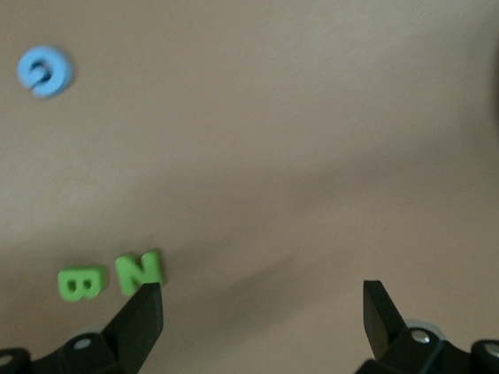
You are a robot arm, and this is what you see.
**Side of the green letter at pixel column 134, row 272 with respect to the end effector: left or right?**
Left

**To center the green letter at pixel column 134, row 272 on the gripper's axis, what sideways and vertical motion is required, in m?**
Left by 0.104 m / down by 0.036 m

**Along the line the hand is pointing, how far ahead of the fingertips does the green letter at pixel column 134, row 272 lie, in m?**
Approximately 0.095 m

